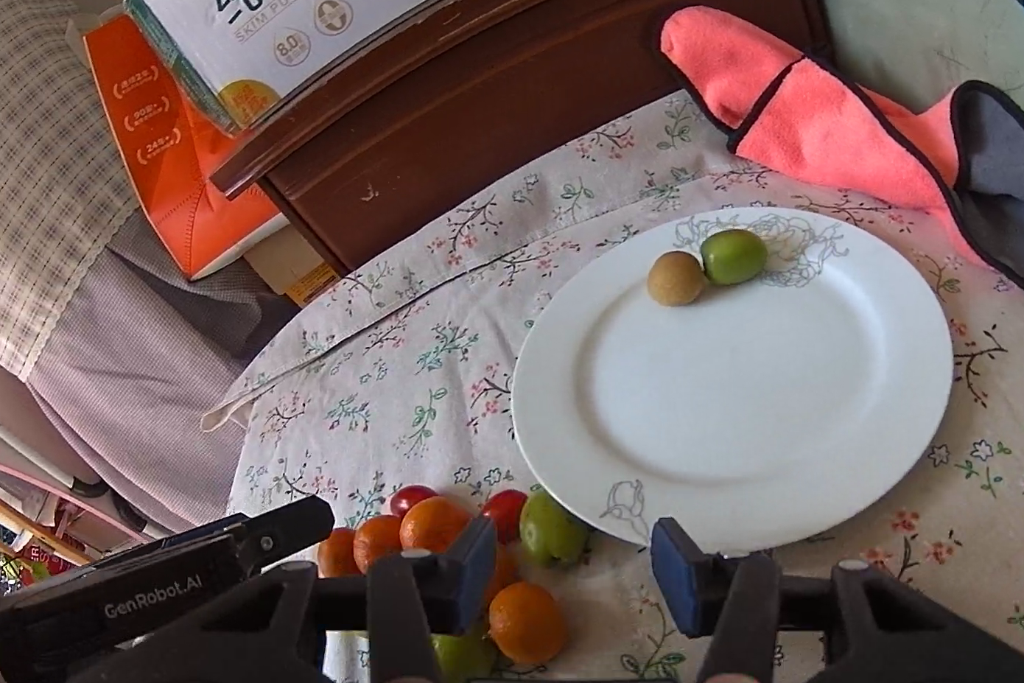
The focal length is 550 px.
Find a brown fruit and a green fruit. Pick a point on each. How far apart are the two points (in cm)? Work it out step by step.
Brown fruit: at (676, 278), depth ≈ 26.8 cm
Green fruit: at (732, 257), depth ≈ 25.8 cm
Gap in the image plane ≈ 2.9 cm
Depth gap = 26.8 - 25.8 = 1.0 cm
Total distance = sqrt(gap in the image plane^2 + depth gap^2) = sqrt(2.9^2 + 1.0^2) = 3.1 cm
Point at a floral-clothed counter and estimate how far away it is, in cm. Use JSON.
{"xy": [1019, 494], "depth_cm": 15.1}
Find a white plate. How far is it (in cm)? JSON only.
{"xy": [732, 421], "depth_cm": 22.4}
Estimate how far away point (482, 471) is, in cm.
27.4
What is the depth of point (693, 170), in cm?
35.4
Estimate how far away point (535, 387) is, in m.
0.266
